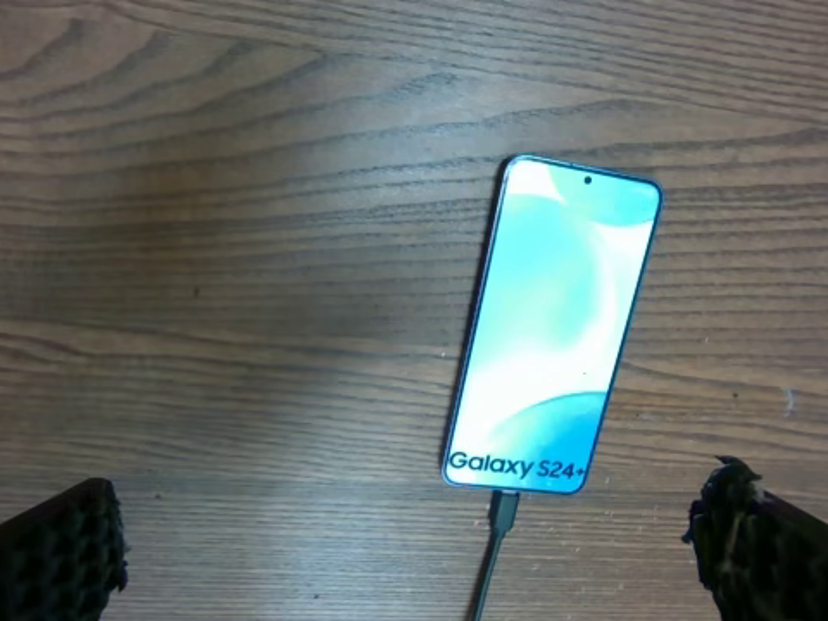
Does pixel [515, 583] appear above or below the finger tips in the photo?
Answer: below
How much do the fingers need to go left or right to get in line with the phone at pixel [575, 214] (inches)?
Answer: right by 3.1
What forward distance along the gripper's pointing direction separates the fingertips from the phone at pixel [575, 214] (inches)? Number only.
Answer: 6.7
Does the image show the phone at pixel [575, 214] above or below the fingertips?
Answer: above
